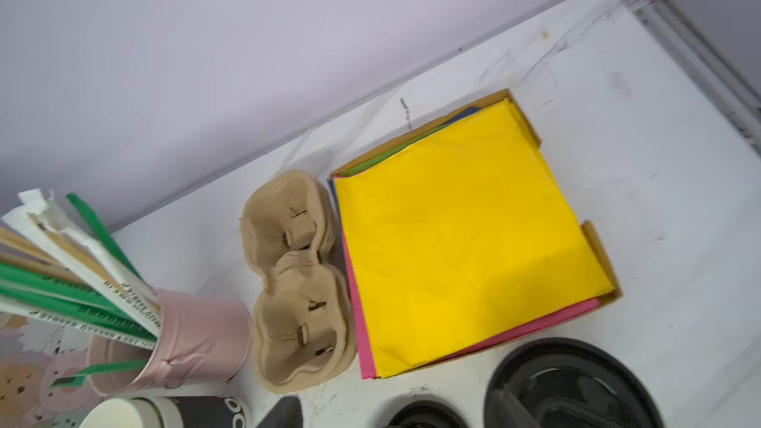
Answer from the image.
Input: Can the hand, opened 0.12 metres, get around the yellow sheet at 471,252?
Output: no
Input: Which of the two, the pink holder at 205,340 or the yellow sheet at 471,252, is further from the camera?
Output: the pink holder
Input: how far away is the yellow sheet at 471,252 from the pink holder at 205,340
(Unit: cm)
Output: 28.0 centimetres
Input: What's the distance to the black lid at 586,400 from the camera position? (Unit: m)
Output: 0.159 metres
